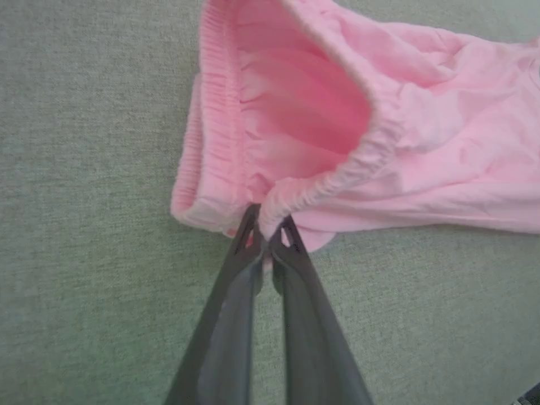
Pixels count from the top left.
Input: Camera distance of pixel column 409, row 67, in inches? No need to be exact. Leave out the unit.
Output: 7
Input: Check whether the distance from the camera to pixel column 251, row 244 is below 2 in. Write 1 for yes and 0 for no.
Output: 0
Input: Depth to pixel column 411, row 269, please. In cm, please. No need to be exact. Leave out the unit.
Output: 16
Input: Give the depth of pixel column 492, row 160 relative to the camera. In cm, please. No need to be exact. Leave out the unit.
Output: 20
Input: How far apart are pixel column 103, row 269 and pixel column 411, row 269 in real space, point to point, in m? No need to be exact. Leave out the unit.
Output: 0.16
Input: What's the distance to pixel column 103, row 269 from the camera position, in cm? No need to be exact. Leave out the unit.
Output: 11
